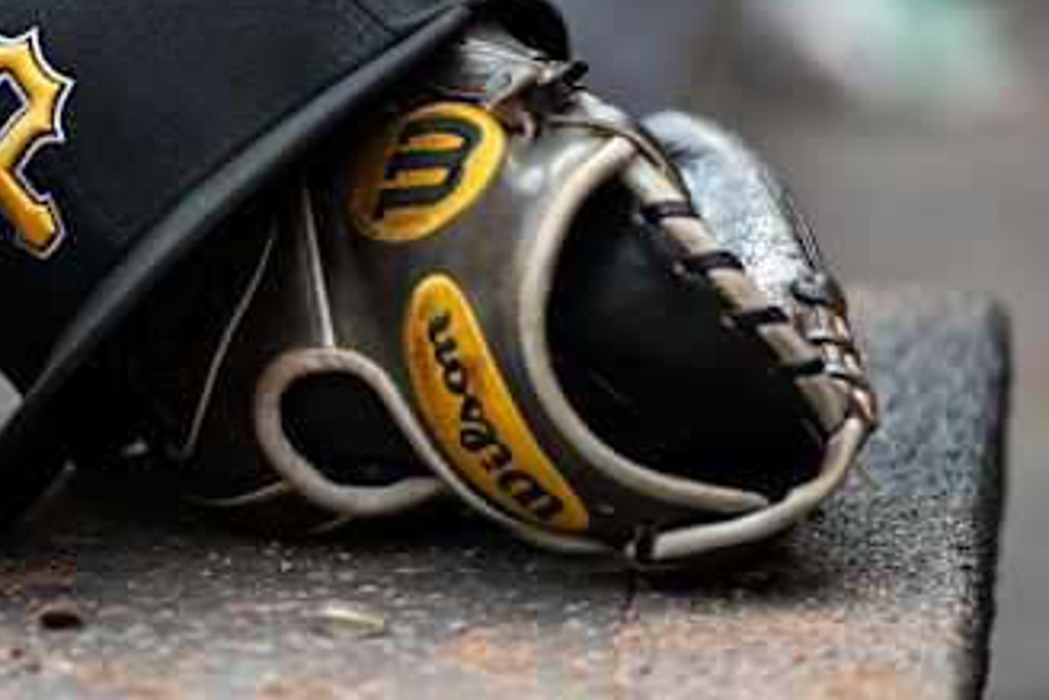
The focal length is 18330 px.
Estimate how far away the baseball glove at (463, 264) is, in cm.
453.7
